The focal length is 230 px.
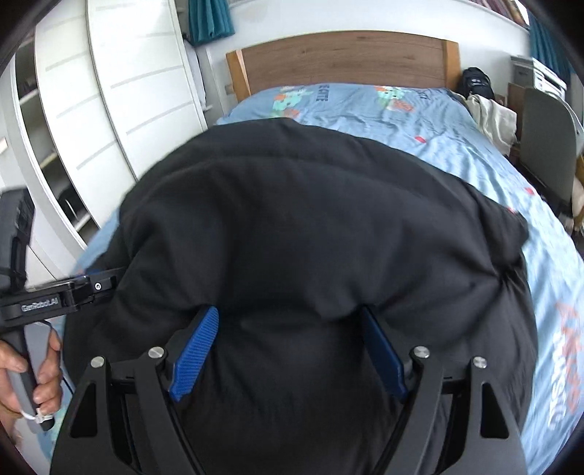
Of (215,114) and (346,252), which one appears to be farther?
(215,114)

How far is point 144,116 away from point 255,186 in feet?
4.365

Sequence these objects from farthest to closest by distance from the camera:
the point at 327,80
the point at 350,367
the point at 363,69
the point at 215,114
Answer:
the point at 215,114 → the point at 327,80 → the point at 363,69 → the point at 350,367

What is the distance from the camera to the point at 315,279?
10.3 cm

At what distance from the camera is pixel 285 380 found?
0.312ft

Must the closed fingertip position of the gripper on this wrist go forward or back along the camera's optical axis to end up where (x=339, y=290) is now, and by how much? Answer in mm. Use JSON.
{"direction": "back", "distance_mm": 26}

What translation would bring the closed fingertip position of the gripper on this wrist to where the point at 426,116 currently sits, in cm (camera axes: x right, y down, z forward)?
(59.9, -60.3, 59.3)

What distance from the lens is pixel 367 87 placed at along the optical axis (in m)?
0.930

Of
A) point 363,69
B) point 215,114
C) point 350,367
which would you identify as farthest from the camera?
point 215,114

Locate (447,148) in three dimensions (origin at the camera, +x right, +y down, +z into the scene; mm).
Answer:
(488, -303, 515)

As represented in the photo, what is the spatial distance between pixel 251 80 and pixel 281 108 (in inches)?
22.91

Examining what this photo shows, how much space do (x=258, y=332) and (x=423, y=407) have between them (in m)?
0.085

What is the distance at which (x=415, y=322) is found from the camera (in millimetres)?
103

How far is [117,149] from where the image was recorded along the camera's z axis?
827 mm

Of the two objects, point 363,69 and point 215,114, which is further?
point 215,114

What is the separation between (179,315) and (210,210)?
0.060m

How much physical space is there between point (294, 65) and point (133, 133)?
106.7cm

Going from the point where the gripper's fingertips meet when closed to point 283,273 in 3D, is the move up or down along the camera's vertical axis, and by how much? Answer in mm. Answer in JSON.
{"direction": "up", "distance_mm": 24}

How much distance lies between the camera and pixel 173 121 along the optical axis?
1134mm

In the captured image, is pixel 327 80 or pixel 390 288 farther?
pixel 327 80

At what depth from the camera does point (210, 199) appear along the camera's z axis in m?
0.111

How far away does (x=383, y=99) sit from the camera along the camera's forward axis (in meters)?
0.833

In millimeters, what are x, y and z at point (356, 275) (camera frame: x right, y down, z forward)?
(32, 14, 103)

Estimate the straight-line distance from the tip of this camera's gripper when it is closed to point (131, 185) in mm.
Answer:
1263

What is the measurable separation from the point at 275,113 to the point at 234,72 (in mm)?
705

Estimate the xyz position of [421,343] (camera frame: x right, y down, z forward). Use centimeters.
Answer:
(7.4, 5.4, 10.1)

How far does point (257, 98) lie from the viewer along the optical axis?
3.645 ft
